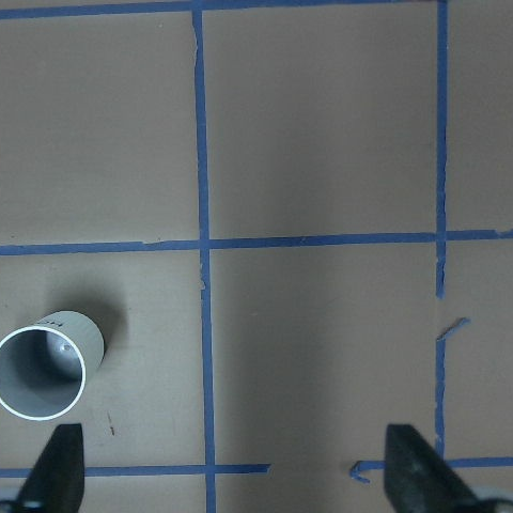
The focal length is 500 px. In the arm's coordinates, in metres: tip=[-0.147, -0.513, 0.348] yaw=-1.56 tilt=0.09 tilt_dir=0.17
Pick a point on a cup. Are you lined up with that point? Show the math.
Cup: at (37, 371)
Spot straight below the gripper: (212, 307)
Offset right in the picture: about -0.178 m
Offset up in the picture: about -0.060 m
Picture right, in the arm's axes = (cos(yaw), sin(yaw)) = (cos(-1.56), sin(-1.56)) = (0.011, -1.000)
Picture up, in the arm's axes = (-sin(yaw), cos(yaw)) = (1.000, 0.011)
Move = offset right * picture right + offset up * picture up = -0.178 * (0.011, -1.000) + (-0.060) * (1.000, 0.011) = (-0.062, 0.177) m
New position = tip + move = (-0.147, -0.513) + (-0.062, 0.177) = (-0.209, -0.336) m
Length of the move = sqrt((-0.062)^2 + 0.177^2) = 0.188 m
Lined up (within 0.02 m)? 0.188 >= 0.02, so no
